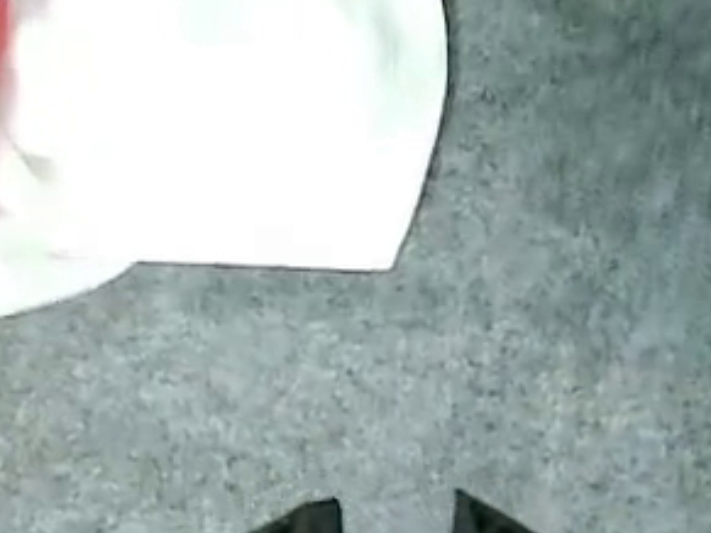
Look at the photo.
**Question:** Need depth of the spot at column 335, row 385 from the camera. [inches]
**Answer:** 8.7 in

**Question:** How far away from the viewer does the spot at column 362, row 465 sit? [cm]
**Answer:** 22.4 cm

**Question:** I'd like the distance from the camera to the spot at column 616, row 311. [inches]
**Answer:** 8.4 in

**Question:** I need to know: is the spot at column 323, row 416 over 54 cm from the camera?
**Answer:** No

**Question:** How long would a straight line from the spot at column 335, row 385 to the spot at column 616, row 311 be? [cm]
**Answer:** 5.8 cm

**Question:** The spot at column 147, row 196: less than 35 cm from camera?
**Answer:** Yes

